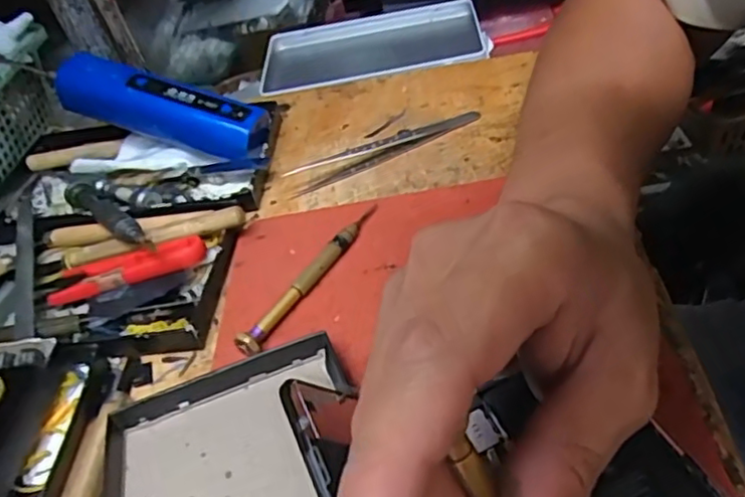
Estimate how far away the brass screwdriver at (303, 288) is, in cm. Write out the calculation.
Edge pixels: (376, 208), (238, 350)
True size parallel to the image plane ≈ 10.0 cm
Size in pixels = √((376 − 238)² + (350 − 208)²) = 198 px
Focal length ≈ 640 px
Depth = focal length × true size ÷ size in pixels = 640 × 10.0 ÷ 198 = 32.3 cm
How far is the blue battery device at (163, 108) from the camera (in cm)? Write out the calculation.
Edge pixels: (54, 76), (268, 144)
True size parallel to the image plane ≈ 14.4 cm
Size in pixels = √((268 − 54)² + (144 − 76)²) = 225 px
Depth = focal length × true size ÷ size in pixels = 640 × 14.4 ÷ 225 = 41.0 cm
